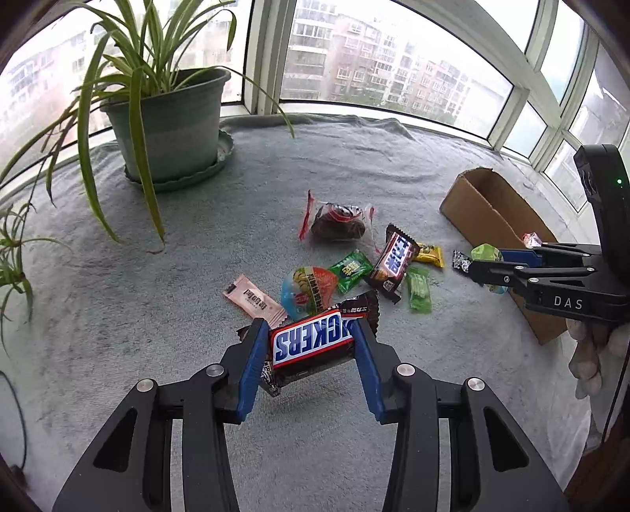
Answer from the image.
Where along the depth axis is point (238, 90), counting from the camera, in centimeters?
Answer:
34.3 cm
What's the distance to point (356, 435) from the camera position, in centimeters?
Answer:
13.1 cm
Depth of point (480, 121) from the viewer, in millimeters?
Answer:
601 mm
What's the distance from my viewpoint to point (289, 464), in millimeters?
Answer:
113 mm
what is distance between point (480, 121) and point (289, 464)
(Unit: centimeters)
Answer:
101.6 cm
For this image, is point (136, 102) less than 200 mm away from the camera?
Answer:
Yes
